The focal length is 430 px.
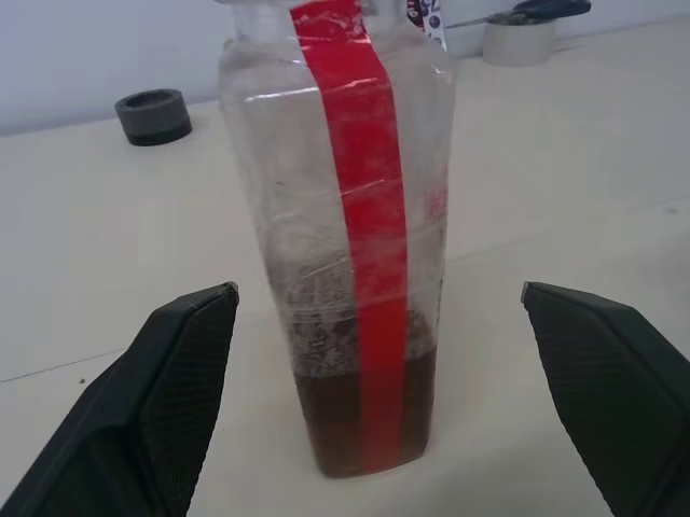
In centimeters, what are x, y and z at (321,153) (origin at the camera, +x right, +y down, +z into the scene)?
(-0.5, -2.2, 8.6)

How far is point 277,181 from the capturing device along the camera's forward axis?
89mm

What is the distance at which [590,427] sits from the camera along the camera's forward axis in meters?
0.076

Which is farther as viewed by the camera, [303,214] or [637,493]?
[303,214]

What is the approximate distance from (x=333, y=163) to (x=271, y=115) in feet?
0.051

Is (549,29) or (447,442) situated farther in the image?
(549,29)

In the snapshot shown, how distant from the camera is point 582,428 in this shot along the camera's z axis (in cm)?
7.8

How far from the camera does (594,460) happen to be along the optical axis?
75 millimetres

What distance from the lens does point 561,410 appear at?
8.6 cm

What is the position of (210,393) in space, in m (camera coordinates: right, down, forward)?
(-0.026, 0.026, 0.082)

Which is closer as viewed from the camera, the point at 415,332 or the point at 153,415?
the point at 153,415

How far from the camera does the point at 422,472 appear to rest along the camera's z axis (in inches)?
6.05

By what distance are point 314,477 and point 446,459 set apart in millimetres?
49

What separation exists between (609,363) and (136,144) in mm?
463

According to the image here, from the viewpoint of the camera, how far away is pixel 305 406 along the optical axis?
133 mm

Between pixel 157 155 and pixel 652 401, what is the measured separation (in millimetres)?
440

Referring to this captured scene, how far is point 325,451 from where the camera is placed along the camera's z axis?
143 mm

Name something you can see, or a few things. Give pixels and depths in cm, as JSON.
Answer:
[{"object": "reddish-brown drink", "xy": [364, 419], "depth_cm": 13.4}]
